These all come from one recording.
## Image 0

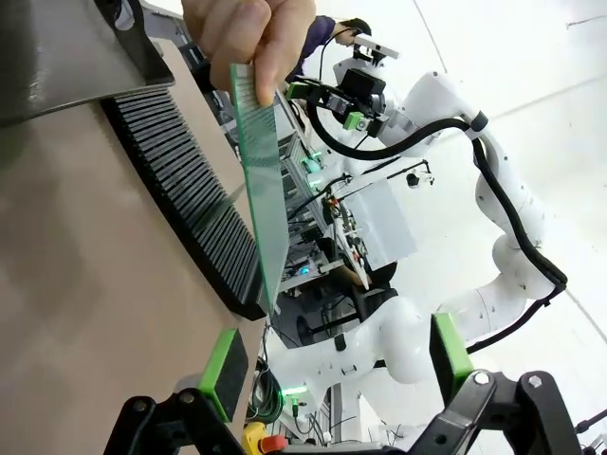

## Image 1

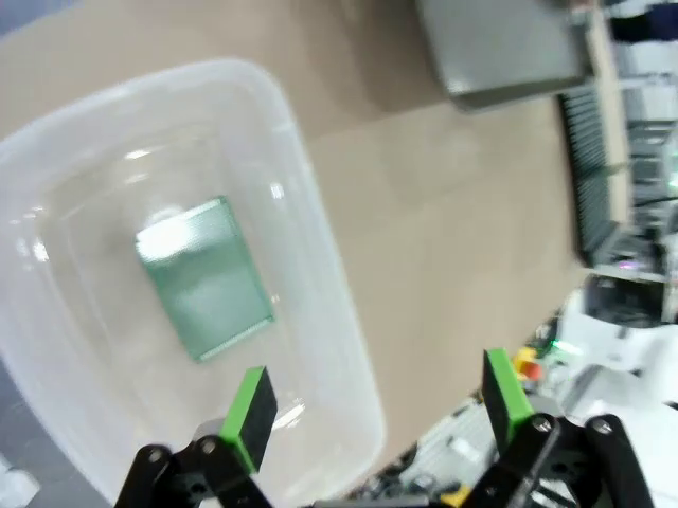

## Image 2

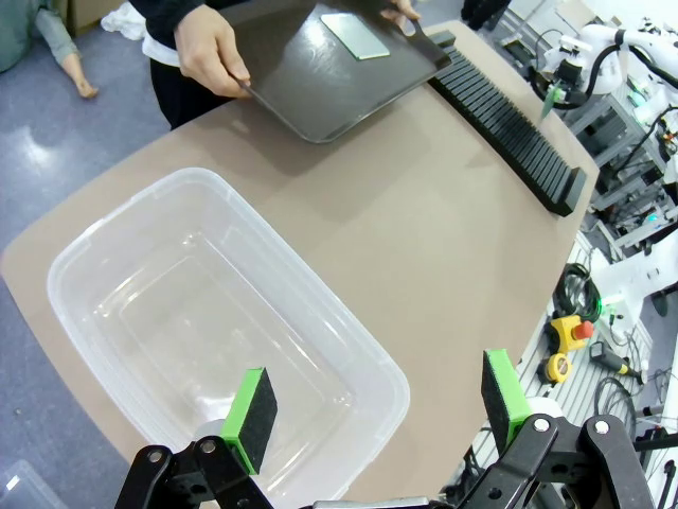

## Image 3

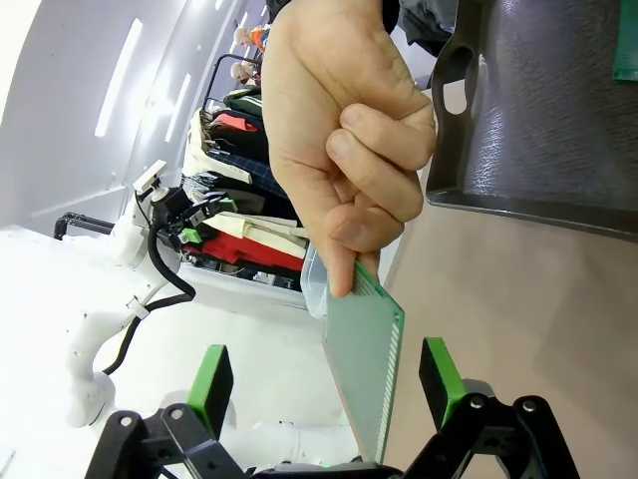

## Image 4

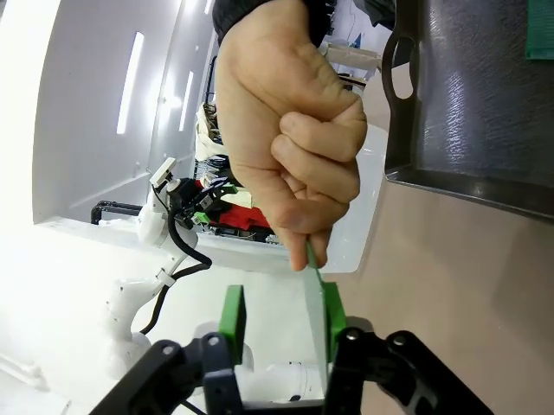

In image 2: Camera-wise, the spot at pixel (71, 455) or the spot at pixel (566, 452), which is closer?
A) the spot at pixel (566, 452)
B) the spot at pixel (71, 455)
A

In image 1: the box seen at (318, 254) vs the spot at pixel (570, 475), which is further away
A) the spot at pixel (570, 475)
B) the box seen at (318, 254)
B

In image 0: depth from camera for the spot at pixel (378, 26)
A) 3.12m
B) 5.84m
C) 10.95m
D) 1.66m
A

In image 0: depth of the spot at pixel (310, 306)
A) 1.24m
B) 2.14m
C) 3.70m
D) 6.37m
C

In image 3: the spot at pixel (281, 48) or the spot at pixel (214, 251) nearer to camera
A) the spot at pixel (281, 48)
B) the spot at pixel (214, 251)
A

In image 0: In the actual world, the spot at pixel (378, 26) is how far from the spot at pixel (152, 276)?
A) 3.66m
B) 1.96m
A

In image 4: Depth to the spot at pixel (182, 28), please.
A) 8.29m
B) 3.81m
B

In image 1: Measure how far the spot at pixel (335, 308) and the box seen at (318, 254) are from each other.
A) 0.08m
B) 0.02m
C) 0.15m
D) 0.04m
D

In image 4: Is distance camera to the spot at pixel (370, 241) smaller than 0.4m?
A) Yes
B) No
B

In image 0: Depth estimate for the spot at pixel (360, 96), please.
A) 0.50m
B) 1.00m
A

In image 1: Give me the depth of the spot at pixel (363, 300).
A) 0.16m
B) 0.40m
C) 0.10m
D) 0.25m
B

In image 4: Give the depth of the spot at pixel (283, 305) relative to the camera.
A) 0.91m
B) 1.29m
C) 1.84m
C

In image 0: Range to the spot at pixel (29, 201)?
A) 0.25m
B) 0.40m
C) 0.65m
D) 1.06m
A

